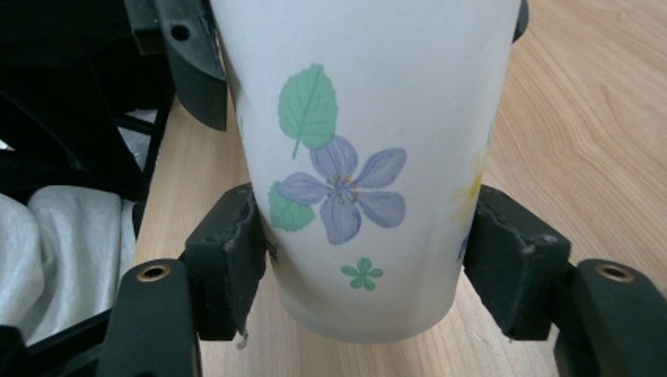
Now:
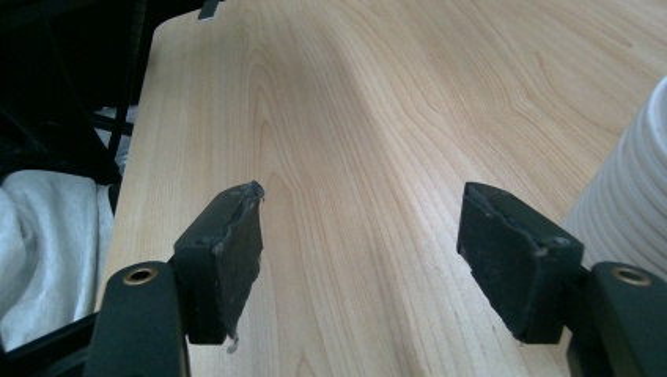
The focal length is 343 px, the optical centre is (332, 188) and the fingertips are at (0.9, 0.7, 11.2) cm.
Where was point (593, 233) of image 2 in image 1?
out of view
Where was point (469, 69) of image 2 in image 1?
[522, 103]
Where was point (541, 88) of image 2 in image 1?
[609, 129]
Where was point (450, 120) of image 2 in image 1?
[501, 161]
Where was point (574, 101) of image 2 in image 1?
[651, 147]
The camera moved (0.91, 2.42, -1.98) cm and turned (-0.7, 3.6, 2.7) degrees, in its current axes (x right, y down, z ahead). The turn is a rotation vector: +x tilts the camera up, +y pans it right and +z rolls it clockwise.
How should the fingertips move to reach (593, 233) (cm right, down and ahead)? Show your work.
Match in image 1: out of view, so can't triangulate
Depth ~ 12.5 cm
Right of the camera = (x - centre x) * depth / focal length = (593 - 332) * 12.5 / 343 = 9.5 cm
Down from the camera = (y - centre y) * depth / focal length = (233 - 188) * 12.5 / 343 = 1.6 cm
Offset = (right, down, depth) - fingertips = (9.5, 1.6, 12.5) - (0.9, 0.7, 11.2) = (8.6, 0.9, 1.3) cm
Would the fingertips close on that exact spot? no
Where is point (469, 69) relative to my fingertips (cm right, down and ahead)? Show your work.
Match in image 1: (522, 103)
Lens distortion: small
Corrected for the turn = (522, 103) rotated by (0.7, -3.6, -2.7) degrees = (491, 93)
Disparity in y = 93 - 69 = 24 px
Pixels from centre = 93 - 188 = -95 px
Depth = (focal length * move down - pixels from centre * move ahead) / disparity = (343 * 2.42 - (-95) * (-1.98)) / 24 = (830.06 - 188.1) / 24 = 641.96 / 24 = 26.7 cm
Right of the camera = (x - centre x) * depth / focal length = (469 - 332) * 26.7 / 343 = 10.7 cm
Down from the camera = (y - centre y) * depth / focal length = (69 - 188) * 26.7 / 343 = -9.3 cm
Offset = (right, down, depth) - fingertips = (10.7, -9.3, 26.7) - (0.9, 0.7, 11.2) = (9.8, -10.0, 15.5) cm
Would the fingertips close on that exact spot? no
